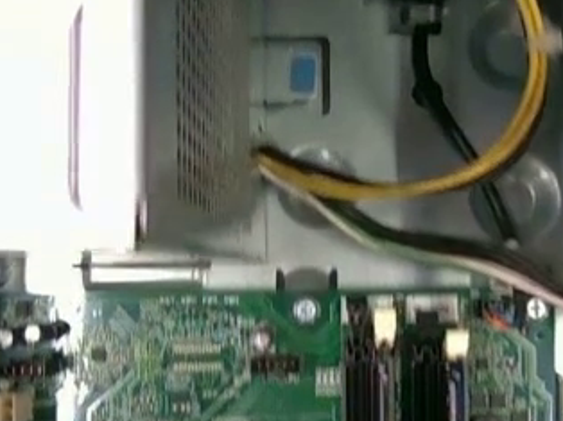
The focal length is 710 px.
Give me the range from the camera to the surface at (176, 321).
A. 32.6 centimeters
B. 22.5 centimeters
B
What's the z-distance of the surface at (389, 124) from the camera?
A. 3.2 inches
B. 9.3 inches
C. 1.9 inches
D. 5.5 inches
B
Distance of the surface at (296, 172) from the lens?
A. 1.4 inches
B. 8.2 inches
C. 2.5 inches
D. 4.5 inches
B
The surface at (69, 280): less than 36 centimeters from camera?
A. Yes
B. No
A
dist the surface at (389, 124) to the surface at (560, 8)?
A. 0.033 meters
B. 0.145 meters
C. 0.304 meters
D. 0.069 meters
D
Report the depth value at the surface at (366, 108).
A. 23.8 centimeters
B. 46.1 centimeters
A
